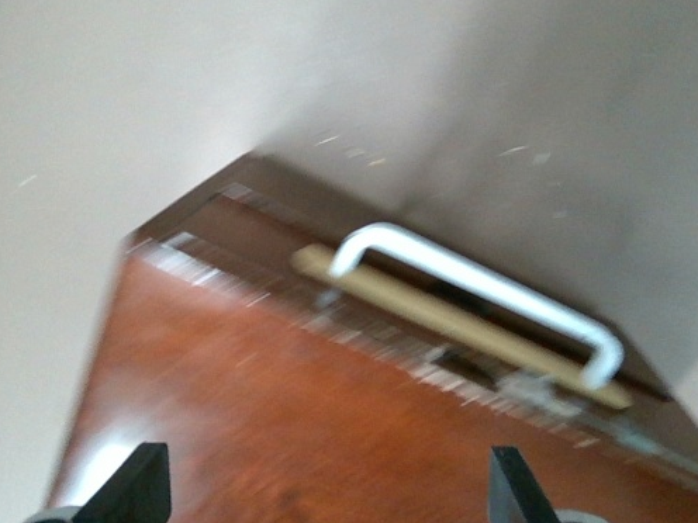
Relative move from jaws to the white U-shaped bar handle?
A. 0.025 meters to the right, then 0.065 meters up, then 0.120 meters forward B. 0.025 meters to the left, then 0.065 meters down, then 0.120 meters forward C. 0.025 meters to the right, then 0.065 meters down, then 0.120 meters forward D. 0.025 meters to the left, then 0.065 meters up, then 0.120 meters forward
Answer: A.
